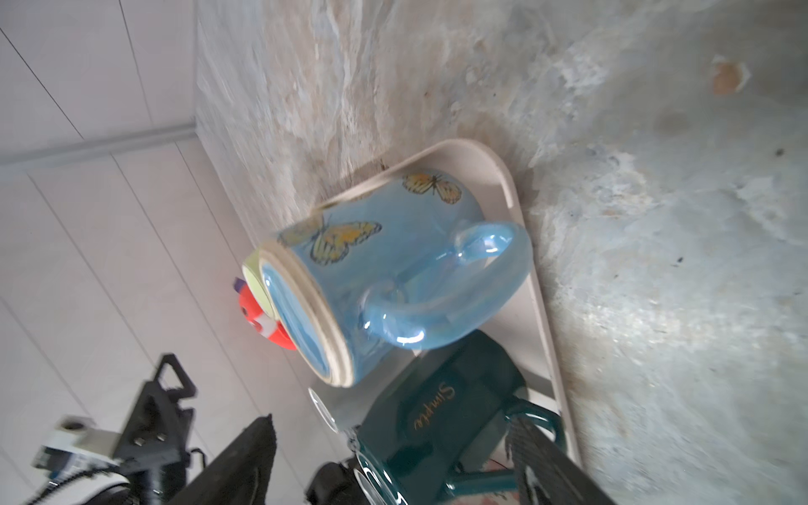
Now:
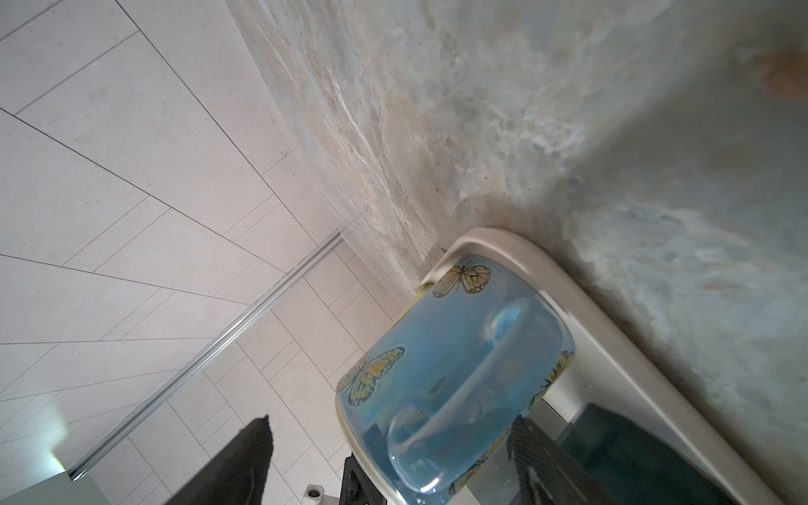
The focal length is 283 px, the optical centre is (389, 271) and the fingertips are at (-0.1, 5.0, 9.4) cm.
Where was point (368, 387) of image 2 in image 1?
[338, 250]
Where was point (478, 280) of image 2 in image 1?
[451, 194]
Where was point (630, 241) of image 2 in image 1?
[578, 174]
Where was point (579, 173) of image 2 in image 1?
[579, 110]
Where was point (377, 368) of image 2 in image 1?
[349, 234]
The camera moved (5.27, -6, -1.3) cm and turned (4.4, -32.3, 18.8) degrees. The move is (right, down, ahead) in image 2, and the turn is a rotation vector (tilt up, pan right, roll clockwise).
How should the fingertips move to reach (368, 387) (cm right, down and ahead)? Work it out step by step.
In image 1: (338, 250)
Lens distortion: small
Corrected for the turn = (338, 250) rotated by (-4.4, 32.3, -18.8) degrees = (500, 262)
Disparity in x = 500 - 368 = 132 px
Pixels from centre = 500 - 389 = 111 px
Depth = (focal length * move right - pixels from centre * move ahead) / disparity = (283 * 5.27 - 111 * (-1.3)) / 132 = (1491.41 - (-144.3)) / 132 = 1635.71 / 132 = 12.4 cm
Right of the camera: about -0.9 cm
Down from the camera: about 4.7 cm
From the fingertips = (right, down, depth) - fingertips = (-0.9, 4.7, 12.4) - (-0.1, 5.0, 9.4) = (-0.8, -0.3, 3.0) cm
Would the fingertips close on that exact spot? no
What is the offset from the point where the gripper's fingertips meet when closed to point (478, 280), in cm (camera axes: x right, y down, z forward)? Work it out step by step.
In image 1: (451, 194)
Lens distortion: small
Corrected for the turn = (451, 194) rotated by (-4.4, 32.3, -18.8) degrees = (620, 145)
Disparity in x = 620 - 478 = 142 px
Pixels from centre = 620 - 389 = 231 px
Depth = (focal length * move right - pixels from centre * move ahead) / disparity = (283 * 5.27 - 231 * (-1.3)) / 142 = (1491.41 - (-300.3)) / 142 = 1791.71 / 142 = 12.6 cm
Right of the camera = (x - centre x) * depth / focal length = (478 - 389) * 12.6 / 283 = 4.0 cm
Down from the camera = (y - centre y) * depth / focal length = (280 - 271) * 12.6 / 283 = 0.4 cm
From the fingertips = (right, down, depth) - fingertips = (4.0, 0.4, 12.6) - (-0.1, 5.0, 9.4) = (4.1, -4.6, 3.2) cm
Would the fingertips close on that exact spot? no
